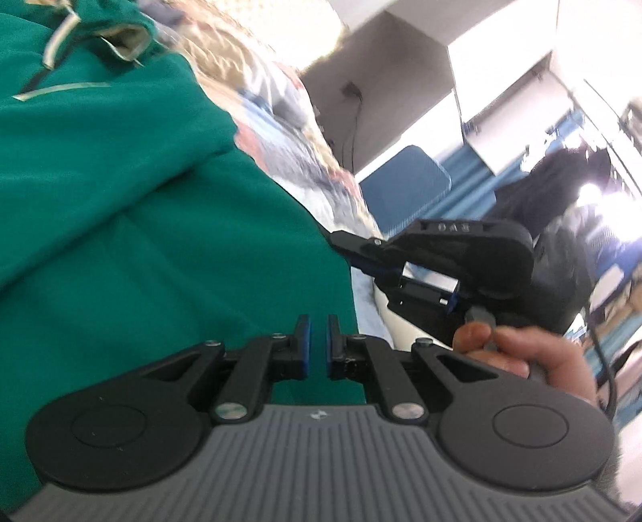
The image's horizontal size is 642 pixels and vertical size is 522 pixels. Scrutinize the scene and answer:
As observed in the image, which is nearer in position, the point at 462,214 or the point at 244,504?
the point at 244,504

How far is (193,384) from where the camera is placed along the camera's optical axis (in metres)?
0.07

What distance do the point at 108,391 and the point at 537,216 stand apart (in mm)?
1487

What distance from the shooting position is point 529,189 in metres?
1.17

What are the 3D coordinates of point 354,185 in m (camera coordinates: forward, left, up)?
(0.936, -0.105, 0.210)

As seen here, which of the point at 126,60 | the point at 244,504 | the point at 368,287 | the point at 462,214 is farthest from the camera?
the point at 462,214

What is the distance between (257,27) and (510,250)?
1241mm

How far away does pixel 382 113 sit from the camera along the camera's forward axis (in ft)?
4.94

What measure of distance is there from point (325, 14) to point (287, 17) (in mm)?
190

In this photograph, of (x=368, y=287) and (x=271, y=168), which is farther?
(x=271, y=168)

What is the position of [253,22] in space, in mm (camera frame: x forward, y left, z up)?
(911, 264, 898)

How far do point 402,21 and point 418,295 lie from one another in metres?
1.47

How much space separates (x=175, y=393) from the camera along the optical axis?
0.202 ft

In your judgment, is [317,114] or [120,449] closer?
[120,449]

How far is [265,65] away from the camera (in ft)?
2.39

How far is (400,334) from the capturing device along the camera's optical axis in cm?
42.4

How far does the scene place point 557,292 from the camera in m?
0.15

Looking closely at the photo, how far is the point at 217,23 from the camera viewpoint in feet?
2.72

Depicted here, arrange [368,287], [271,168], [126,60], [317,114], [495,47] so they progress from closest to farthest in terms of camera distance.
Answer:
1. [126,60]
2. [368,287]
3. [271,168]
4. [495,47]
5. [317,114]

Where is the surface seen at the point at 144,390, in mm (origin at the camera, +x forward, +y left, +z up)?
(60, 44, -34)

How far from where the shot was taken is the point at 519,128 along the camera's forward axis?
1.67m

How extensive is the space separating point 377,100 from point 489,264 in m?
1.60

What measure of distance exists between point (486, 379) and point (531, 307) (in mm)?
140
